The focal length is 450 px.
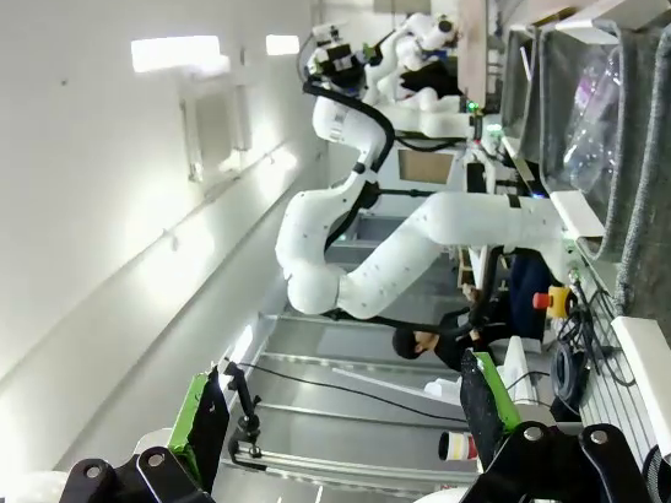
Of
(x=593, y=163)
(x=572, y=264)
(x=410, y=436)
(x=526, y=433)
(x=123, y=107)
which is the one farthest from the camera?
(x=410, y=436)

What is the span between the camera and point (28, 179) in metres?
1.385

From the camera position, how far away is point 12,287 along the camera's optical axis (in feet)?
4.349

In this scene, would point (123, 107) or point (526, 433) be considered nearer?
point (526, 433)

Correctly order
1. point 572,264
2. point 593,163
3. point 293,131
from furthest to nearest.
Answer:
point 293,131, point 572,264, point 593,163

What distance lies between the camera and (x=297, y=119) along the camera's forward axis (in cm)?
429.0

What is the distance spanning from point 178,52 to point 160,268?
1.244 meters

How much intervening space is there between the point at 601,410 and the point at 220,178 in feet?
8.729

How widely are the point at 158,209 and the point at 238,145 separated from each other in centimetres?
105.3

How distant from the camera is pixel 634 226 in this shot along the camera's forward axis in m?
0.264

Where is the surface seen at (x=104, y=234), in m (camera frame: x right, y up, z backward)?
(-1.046, 0.081, -1.842)

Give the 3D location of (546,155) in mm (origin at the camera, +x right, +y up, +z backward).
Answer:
(294, 136, -567)

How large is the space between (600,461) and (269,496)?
9.501ft

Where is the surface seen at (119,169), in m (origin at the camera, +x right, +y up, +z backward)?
(-1.016, 0.391, -1.915)

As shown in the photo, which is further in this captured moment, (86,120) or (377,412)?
(377,412)

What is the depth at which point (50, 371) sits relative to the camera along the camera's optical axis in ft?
4.927

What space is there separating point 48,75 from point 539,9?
1.687 meters

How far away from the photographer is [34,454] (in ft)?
4.457

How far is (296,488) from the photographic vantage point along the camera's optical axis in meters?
2.539

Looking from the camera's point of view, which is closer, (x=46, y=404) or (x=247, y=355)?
(x=46, y=404)

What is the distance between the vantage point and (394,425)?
3.204 m

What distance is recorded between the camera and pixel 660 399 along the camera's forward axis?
20.4 centimetres

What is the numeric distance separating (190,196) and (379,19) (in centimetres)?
331.4
